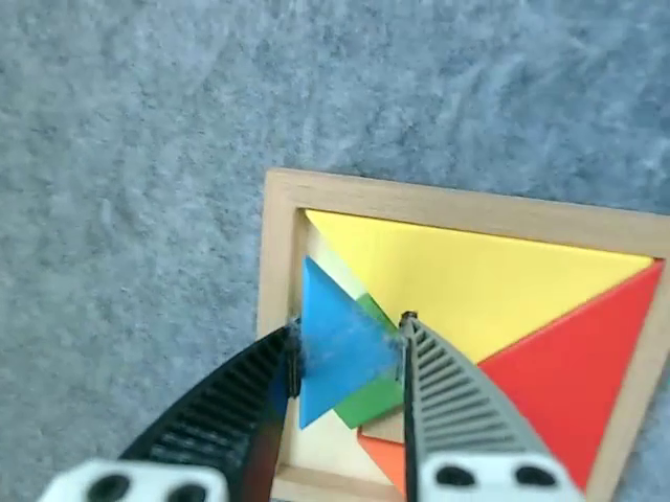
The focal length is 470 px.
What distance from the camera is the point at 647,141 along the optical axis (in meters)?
0.12

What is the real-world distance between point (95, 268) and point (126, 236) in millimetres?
18

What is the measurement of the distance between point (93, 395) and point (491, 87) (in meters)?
0.18

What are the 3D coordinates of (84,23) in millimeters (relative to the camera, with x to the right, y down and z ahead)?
(-72, -66, 136)

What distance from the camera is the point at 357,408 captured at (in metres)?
0.15

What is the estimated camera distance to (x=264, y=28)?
12.9 cm

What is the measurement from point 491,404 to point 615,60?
3.58 inches

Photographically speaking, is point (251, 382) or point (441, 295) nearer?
point (251, 382)

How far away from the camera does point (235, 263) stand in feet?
0.51

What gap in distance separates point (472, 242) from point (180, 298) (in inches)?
3.87

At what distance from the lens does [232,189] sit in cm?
14.6

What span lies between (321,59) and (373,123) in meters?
0.02

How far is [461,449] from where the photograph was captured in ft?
0.26

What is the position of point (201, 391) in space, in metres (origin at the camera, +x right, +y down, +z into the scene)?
(-0.027, 0.027, 0.094)

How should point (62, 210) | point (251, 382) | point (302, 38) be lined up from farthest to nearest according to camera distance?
1. point (62, 210)
2. point (302, 38)
3. point (251, 382)

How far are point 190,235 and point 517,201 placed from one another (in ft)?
0.33

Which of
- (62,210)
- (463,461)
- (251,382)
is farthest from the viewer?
(62,210)

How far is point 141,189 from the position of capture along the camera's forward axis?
151 millimetres

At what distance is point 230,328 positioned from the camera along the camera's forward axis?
0.537 ft

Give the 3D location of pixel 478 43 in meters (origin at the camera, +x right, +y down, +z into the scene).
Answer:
(0.037, -0.054, 0.121)

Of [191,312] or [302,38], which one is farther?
[191,312]

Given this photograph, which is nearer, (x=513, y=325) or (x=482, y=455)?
(x=482, y=455)

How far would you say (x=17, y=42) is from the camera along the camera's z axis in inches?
5.59
